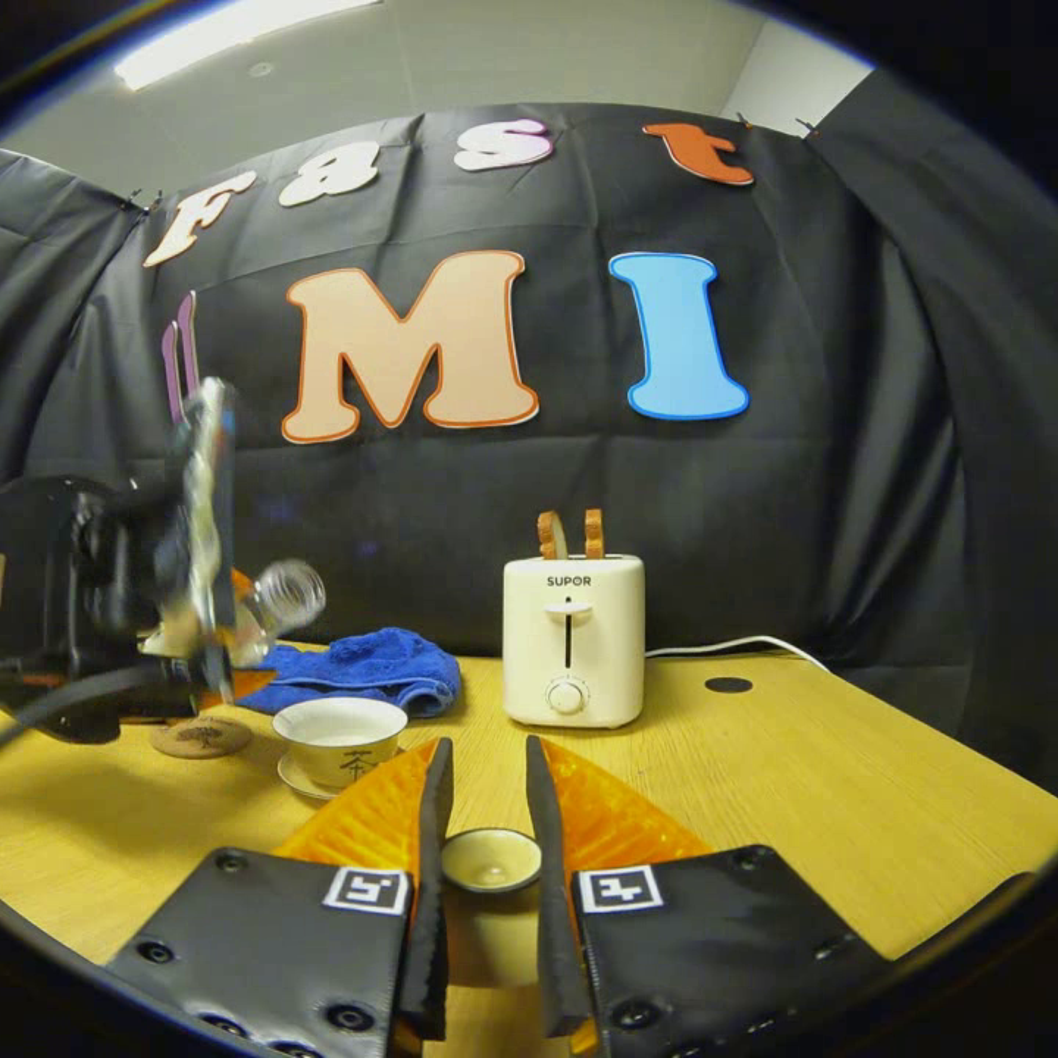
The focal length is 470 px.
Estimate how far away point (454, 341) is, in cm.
60.1
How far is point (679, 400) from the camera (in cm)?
55.9
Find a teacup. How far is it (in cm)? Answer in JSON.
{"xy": [340, 732], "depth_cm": 29.2}
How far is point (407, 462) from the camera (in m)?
0.635
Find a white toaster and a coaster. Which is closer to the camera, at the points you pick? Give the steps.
White toaster: at (575, 597), depth ≈ 38.0 cm
Coaster: at (209, 736), depth ≈ 32.2 cm
Depths: 32.2 < 38.0
Answer: coaster
